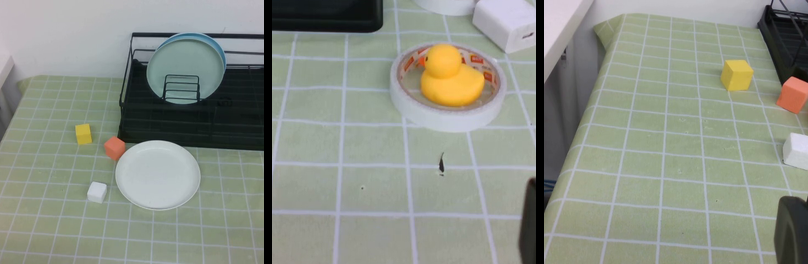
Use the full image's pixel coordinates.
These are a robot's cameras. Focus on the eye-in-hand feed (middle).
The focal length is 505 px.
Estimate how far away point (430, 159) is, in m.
0.374
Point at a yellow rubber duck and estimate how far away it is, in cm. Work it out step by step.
Location: (451, 75)
Edges: (425, 57), (472, 103)
Size in the image = sqrt((472 - 425)^2 + (103 - 57)^2) = 66 px
Actual size: about 5.2 cm
Depth = focal length * actual size / size in the image = 505 * 5.2 / 66 = 39.8 cm
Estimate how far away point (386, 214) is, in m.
0.338
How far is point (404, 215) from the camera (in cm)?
33.8
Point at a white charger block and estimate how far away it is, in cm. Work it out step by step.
Location: (511, 21)
Edges: (493, 41), (527, 2)
Size in the image = sqrt((527 - 493)^2 + (41 - 2)^2) = 52 px
Actual size: about 4.9 cm
Depth = focal length * actual size / size in the image = 505 * 4.9 / 52 = 47.6 cm
